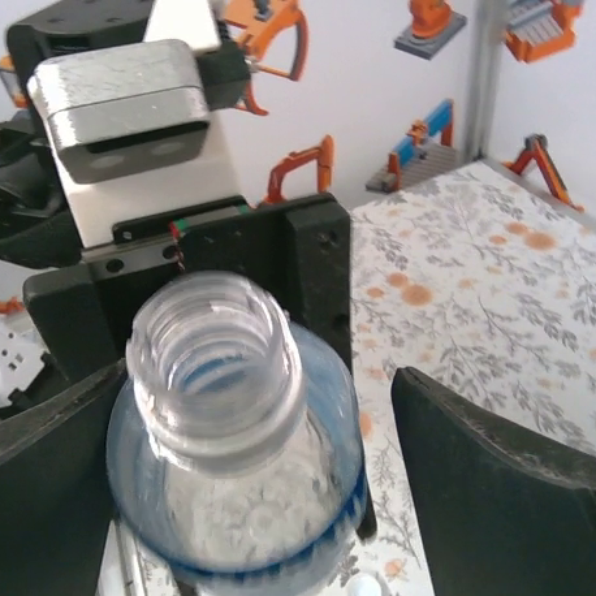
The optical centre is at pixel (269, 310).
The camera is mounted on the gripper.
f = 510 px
- Work out the vector from the gripper's fingertips to the blue-labelled bottle, giving x, y, z in millimeters along the camera axes x right, y down, z forward.
= -5, 13, -44
